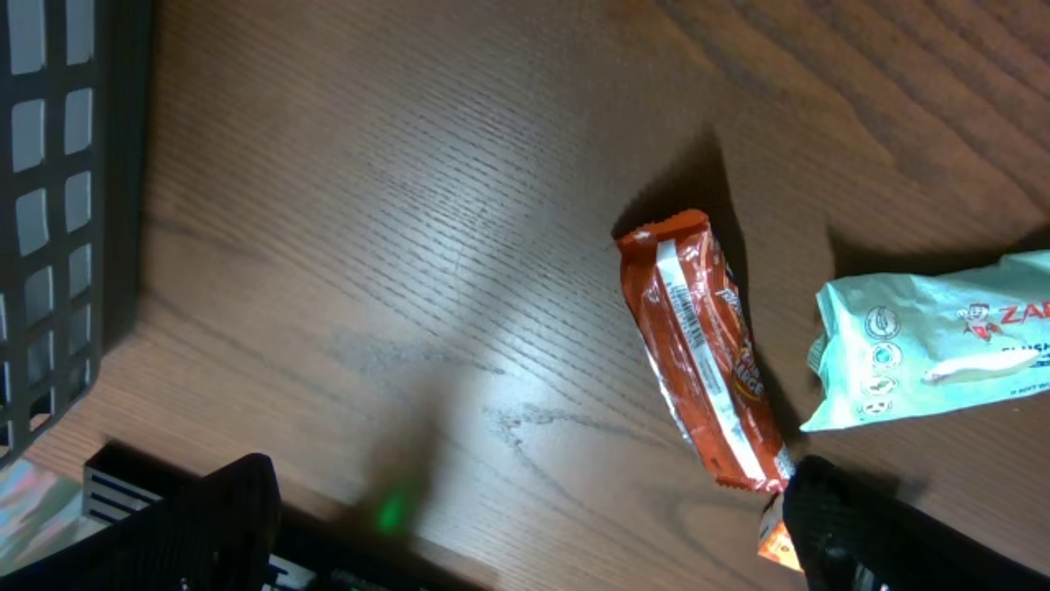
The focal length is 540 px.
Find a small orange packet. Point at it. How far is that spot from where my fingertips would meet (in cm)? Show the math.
Where the fingertips would meet: pixel (523, 485), depth ≈ 9.5 cm
Small orange packet: pixel (680, 288), depth ≈ 23.4 cm
Ahead = object depth − fingertip depth = 23.4 − 9.5 = 13.9 cm
Right of the fingertips ≈ 6.7 cm
Down from the fingertips ≈ -3.7 cm
Straight-line distance = √(ahead² + right² + down²) = √(13.9² + 6.7² + (-3.7)²) = 15.9 cm
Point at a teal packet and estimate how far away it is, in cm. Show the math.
Location: (931, 347)
Edges: (916, 276), (935, 413)
Size in pixels = √((935 − 916)² + (413 − 276)²) = 138 px
Physical size ≈ 6.0 cm
Distance from the camera = focal length × physical size / size in pixels = 540 × 6.0 / 138 = 23.5 cm
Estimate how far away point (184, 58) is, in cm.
24.6
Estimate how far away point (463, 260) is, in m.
0.274
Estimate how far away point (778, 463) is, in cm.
27.2
